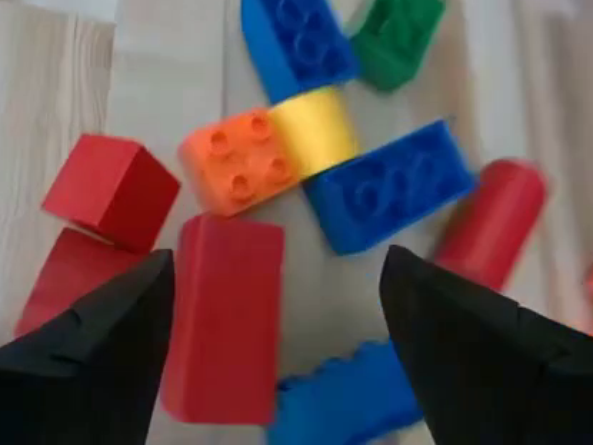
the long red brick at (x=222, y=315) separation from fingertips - 0.035 m
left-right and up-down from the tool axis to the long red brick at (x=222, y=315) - left 0.013 m, down 0.026 m
